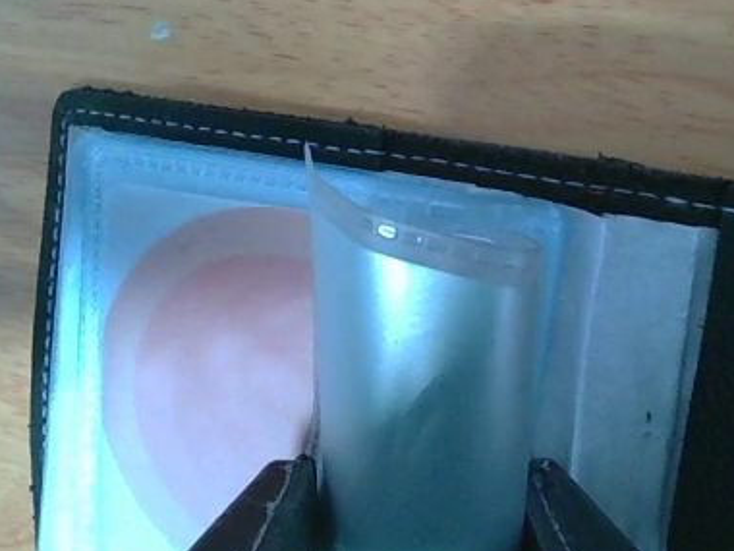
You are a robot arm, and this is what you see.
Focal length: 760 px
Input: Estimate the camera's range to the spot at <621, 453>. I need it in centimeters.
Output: Maybe 8.7cm.
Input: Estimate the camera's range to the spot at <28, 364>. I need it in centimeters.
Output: Maybe 13.8cm.
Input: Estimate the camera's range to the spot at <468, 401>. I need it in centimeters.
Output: Maybe 8.0cm.
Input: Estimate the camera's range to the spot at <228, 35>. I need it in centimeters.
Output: Maybe 10.7cm.
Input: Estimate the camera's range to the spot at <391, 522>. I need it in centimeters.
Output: Maybe 8.3cm.
